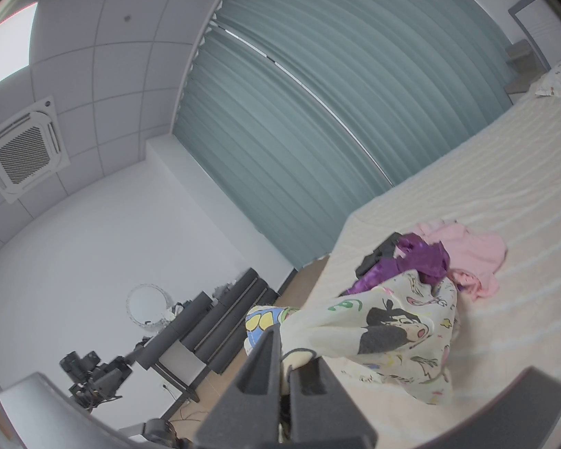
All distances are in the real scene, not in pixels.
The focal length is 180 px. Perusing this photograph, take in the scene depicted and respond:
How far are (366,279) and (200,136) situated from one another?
2.565 m

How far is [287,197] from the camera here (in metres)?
1.991

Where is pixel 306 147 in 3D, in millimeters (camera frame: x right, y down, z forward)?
(243, -710, 1570)

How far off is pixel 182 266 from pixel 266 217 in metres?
1.264

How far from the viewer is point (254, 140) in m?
1.808

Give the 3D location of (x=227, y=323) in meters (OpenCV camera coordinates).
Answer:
(-0.559, 1.043, 1.667)

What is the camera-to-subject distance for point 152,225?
2040 millimetres

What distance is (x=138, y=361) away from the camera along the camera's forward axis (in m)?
1.035

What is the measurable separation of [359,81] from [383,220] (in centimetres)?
107.2

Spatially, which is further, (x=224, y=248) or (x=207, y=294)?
(x=224, y=248)

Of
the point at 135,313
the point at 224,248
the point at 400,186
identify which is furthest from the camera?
the point at 224,248

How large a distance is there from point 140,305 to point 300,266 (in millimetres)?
2102

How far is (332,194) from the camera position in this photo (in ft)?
5.512

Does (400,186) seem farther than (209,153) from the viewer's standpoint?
No

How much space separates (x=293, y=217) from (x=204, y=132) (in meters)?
1.626

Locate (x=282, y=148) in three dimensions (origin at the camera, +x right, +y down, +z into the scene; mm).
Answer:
(23, -754, 1703)

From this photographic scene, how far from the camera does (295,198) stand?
194.4 cm

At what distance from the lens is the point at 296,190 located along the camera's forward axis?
1.879m

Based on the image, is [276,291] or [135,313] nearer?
[135,313]

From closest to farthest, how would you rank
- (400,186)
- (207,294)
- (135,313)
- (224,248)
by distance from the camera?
1. (400,186)
2. (135,313)
3. (207,294)
4. (224,248)

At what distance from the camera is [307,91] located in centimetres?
128.7

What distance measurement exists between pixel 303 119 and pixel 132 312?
8.580 feet

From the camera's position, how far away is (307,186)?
1.787 metres
